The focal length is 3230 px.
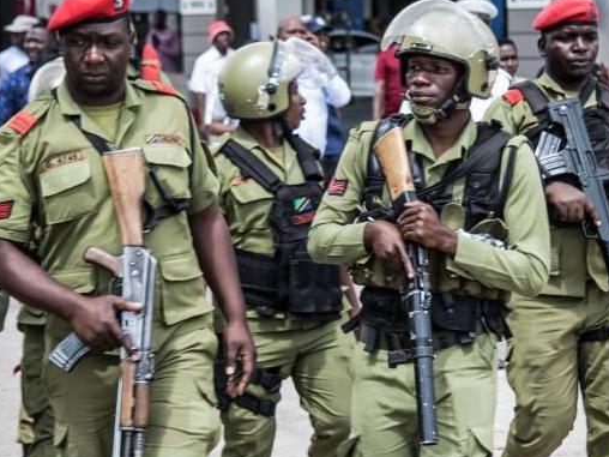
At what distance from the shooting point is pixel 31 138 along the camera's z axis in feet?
28.0

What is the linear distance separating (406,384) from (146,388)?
97 centimetres

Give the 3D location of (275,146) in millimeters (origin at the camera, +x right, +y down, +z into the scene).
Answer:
(-107, -297, 11788)

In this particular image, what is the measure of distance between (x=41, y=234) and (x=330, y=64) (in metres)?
7.84

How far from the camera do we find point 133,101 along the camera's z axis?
8.74 m

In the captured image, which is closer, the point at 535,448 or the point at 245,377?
the point at 245,377

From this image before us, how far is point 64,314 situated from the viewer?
816 centimetres

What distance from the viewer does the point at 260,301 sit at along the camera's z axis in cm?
1118

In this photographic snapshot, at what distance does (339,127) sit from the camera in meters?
20.3

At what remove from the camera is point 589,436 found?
10.9 meters

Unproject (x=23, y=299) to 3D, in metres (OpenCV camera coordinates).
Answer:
(-0.72, 0.18, 8.30)

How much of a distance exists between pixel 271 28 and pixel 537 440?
96.3 feet

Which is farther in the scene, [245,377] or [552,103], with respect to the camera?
[552,103]

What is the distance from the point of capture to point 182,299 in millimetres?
8629

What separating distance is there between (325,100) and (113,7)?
11077mm

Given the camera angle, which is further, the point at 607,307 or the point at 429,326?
the point at 607,307

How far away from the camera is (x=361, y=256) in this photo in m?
8.89

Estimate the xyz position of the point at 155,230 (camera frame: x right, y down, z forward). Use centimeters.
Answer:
(-40, 1, 859)

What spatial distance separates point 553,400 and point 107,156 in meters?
2.86

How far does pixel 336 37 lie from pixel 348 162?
43.0 m

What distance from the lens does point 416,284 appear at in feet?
28.1
